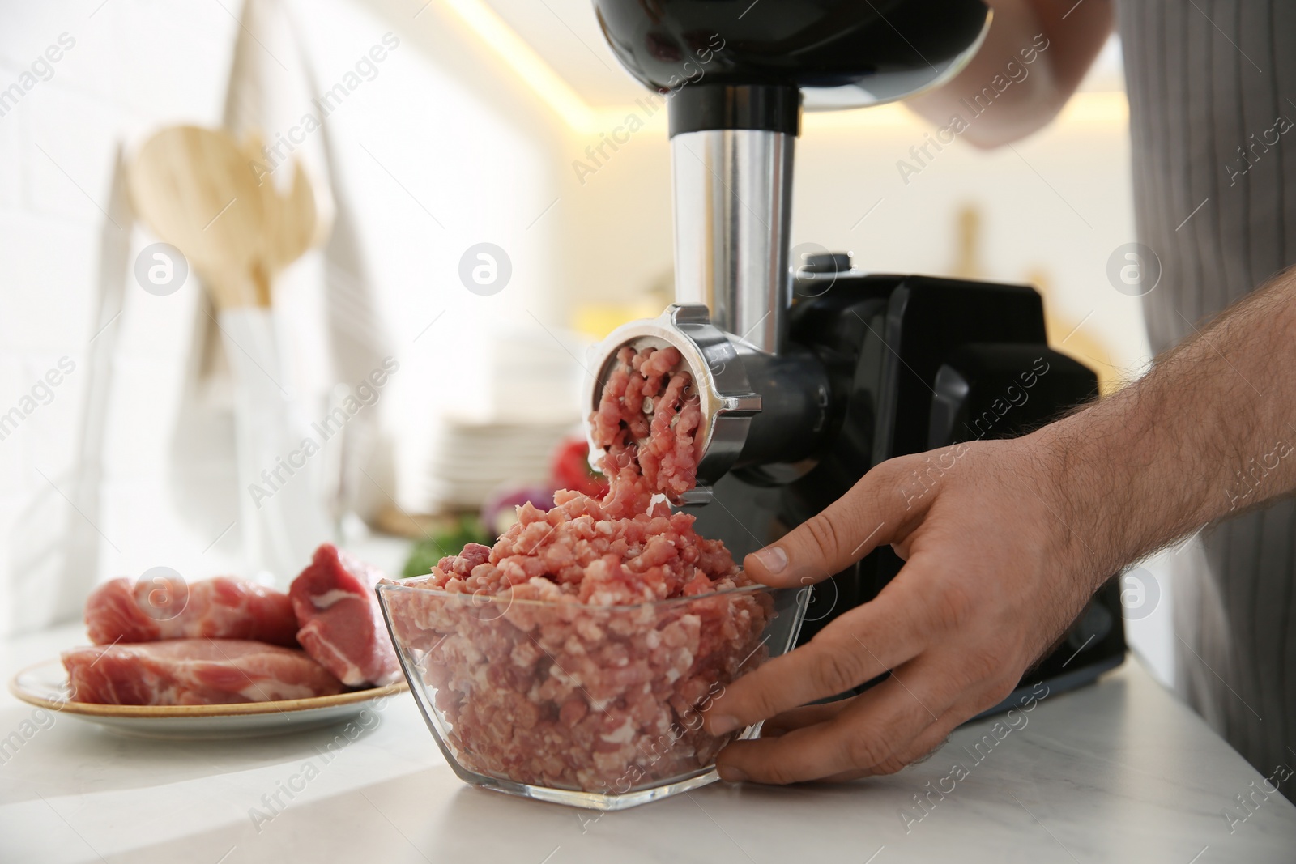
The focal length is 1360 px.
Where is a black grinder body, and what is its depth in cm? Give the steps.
Location: (915, 407)
Endpoints: (837, 255), (1004, 706)
Size in the image = sqrt((1004 - 837)^2 + (706 - 255)^2) = 481 px
Real size ≈ 28.0 cm
Depth = focal length * real size / size in the image = 1360 * 28.0 / 481 = 79.2 cm
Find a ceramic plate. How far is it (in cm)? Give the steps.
Location: (192, 718)
Endpoints: (10, 691), (402, 691)
Size in the image = 402 - 10 = 392 px
Real size ≈ 21.1 cm
Depth = focal length * real size / size in the image = 1360 * 21.1 / 392 = 73.2 cm
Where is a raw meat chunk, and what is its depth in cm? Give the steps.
Location: (194, 673)
Endpoints: (68, 673), (340, 683)
Size in the image = sqrt((340 - 68)^2 + (683 - 673)^2) = 272 px
Real size ≈ 15.1 cm
Depth = focal length * real size / size in the image = 1360 * 15.1 / 272 = 75.5 cm
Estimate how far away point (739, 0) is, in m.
0.71
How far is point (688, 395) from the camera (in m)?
0.71
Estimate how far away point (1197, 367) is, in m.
0.68
